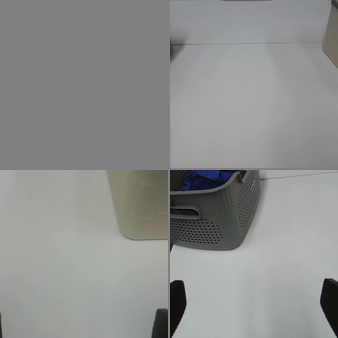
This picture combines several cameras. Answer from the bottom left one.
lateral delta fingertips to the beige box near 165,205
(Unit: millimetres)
Roughly 145 mm to the right.

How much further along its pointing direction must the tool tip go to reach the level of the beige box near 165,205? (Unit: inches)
10.2 in along the approach axis.

